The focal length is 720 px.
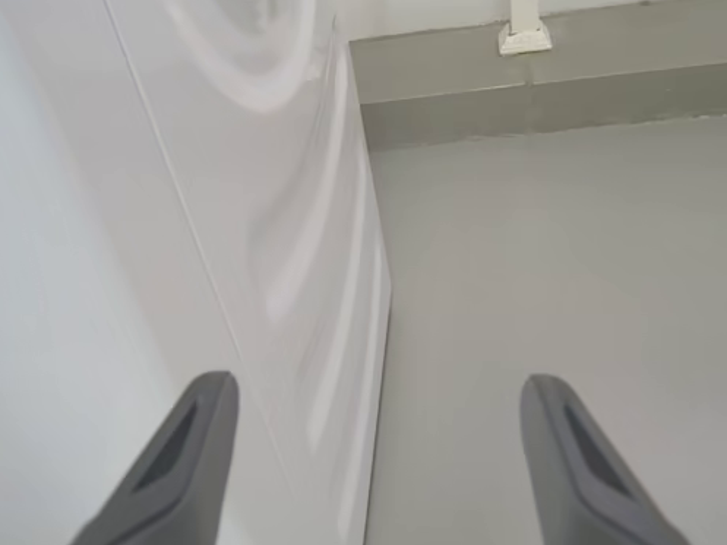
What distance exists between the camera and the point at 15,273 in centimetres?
20.8

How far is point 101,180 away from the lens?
197 millimetres

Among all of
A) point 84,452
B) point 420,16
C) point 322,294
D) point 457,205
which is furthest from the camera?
point 420,16

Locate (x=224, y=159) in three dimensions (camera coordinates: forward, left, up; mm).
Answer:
(286, 56, 44)

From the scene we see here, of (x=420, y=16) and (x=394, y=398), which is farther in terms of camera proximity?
(x=420, y=16)

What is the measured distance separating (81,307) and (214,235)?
6.7 centimetres

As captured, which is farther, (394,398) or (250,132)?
(394,398)

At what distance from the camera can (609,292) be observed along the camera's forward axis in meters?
0.70

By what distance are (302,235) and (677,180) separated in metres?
0.59

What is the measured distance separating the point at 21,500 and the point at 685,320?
0.57 m

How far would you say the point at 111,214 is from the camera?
0.20 metres

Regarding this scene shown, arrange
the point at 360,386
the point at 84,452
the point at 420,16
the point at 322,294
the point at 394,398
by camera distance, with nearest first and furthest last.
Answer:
the point at 84,452 → the point at 322,294 → the point at 360,386 → the point at 394,398 → the point at 420,16

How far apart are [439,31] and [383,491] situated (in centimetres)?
72.2

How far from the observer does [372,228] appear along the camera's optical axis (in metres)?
0.65

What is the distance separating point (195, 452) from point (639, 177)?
84.7 centimetres

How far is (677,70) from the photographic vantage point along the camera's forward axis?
90.7cm

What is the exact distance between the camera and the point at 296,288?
0.38m

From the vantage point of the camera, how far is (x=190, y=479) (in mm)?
80

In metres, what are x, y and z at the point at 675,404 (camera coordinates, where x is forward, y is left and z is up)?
(0.582, -0.252, -0.108)

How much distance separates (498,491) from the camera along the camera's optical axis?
54.6cm

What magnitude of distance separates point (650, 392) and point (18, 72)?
0.55 m

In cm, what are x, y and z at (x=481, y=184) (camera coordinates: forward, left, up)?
(88.9, -14.4, 10.6)

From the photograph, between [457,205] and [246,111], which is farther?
[457,205]
